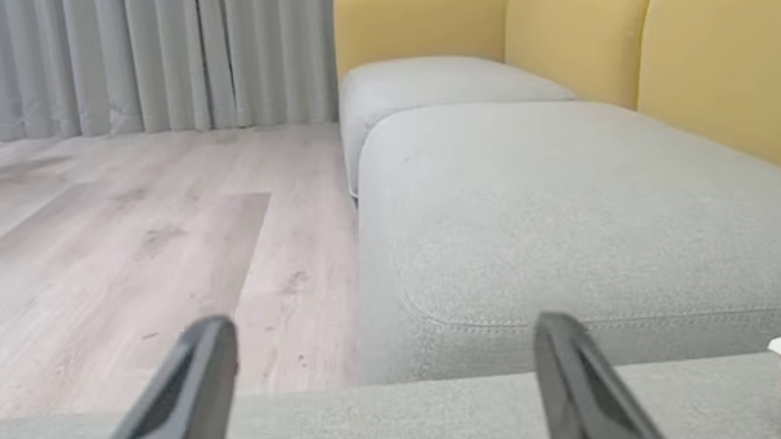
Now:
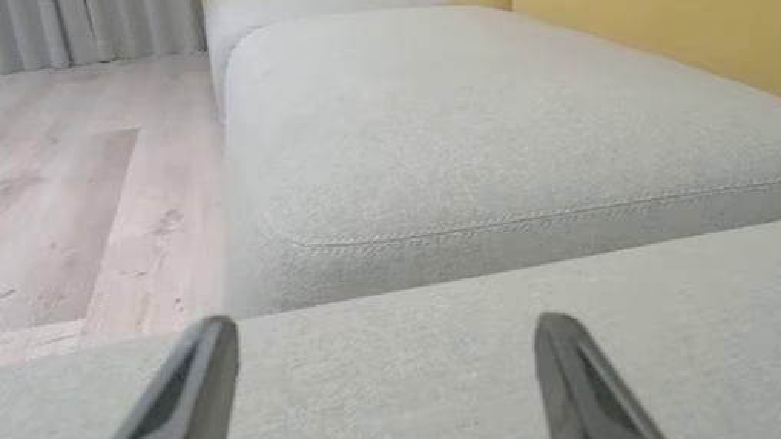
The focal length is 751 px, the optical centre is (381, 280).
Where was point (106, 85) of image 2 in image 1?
[243, 149]
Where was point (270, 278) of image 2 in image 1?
[410, 349]
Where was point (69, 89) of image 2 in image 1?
[210, 151]
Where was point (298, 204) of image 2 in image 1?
[439, 286]
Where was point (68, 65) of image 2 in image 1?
[209, 128]
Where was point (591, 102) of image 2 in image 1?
[712, 212]
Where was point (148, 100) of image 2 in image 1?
[280, 165]
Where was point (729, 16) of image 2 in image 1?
out of view
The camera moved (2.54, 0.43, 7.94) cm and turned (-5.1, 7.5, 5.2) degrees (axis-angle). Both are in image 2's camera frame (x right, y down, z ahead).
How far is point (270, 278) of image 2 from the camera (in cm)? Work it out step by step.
In image 1: (410, 349)
Lens distortion: small
Without the rotation = (410, 349) rotated by (5.1, -7.5, -5.2) degrees = (315, 284)
Disparity in x = 315 - 270 = 45 px
Pixels from centre = 315 - 381 = -66 px
Depth = (focal length * move right - pixels from centre * move ahead) / disparity = (751 * 2.54 - (-66) * 7.94) / 45 = (1907.54 - (-524.04)) / 45 = 2431.58 / 45 = 54.0 cm
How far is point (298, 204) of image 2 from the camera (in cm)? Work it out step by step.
In image 1: (439, 286)
Lens distortion: small
Without the rotation = (439, 286) rotated by (5.1, -7.5, -5.2) degrees = (338, 218)
Disparity in x = 338 - 298 = 40 px
Pixels from centre = 338 - 381 = -43 px
Depth = (focal length * move right - pixels from centre * move ahead) / disparity = (751 * 2.54 - (-43) * 7.94) / 40 = (1907.54 - (-341.42)) / 40 = 2248.96 / 40 = 56.2 cm
